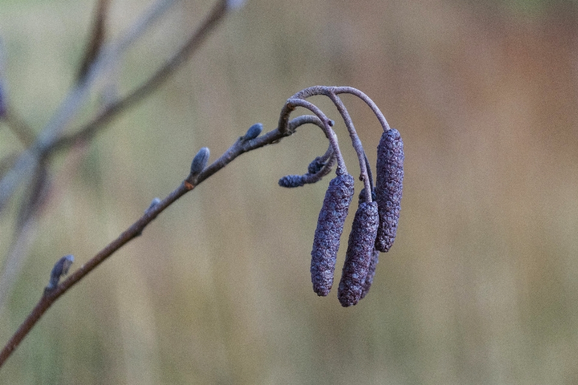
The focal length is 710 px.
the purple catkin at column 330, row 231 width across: 0.005 m
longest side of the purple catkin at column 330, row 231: 0.025 m
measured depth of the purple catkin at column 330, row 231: 0.142 m
